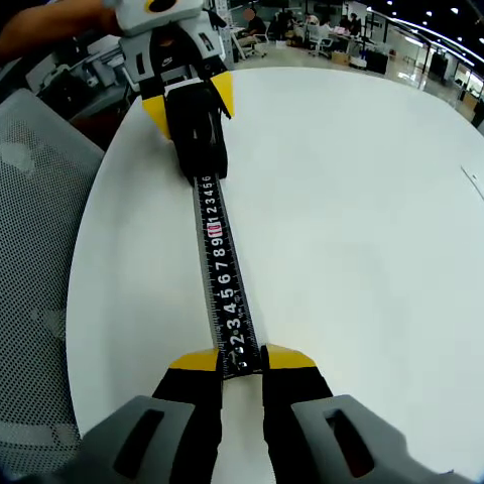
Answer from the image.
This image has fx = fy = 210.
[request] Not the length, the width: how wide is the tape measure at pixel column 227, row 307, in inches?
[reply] Around 1.0 inches across.
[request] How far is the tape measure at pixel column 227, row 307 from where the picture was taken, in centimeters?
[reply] Its depth is about 13.2 centimeters.
